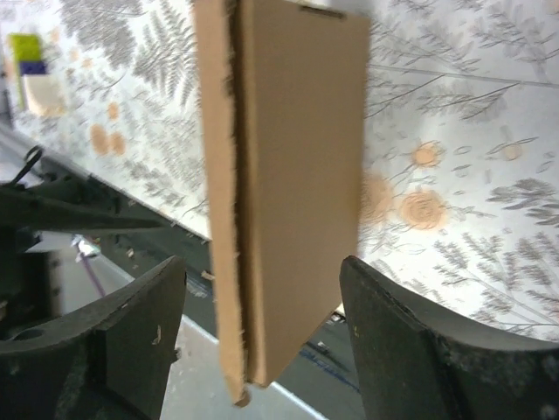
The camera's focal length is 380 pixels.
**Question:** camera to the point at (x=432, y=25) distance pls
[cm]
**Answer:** approximately 23.0 cm

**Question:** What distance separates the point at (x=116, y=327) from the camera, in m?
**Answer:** approximately 0.078 m

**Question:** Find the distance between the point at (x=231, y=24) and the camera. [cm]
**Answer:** approximately 15.1 cm

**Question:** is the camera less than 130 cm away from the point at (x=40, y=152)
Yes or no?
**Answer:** yes

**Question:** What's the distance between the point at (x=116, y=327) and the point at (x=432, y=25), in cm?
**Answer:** approximately 23.9 cm

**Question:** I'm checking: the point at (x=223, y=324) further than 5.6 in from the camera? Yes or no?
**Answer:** yes

